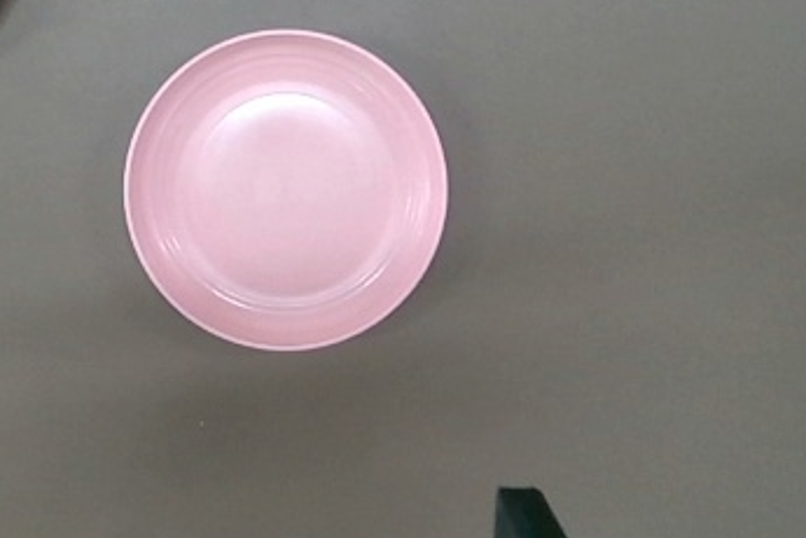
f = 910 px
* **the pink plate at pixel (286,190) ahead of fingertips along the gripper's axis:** 41.4 centimetres.
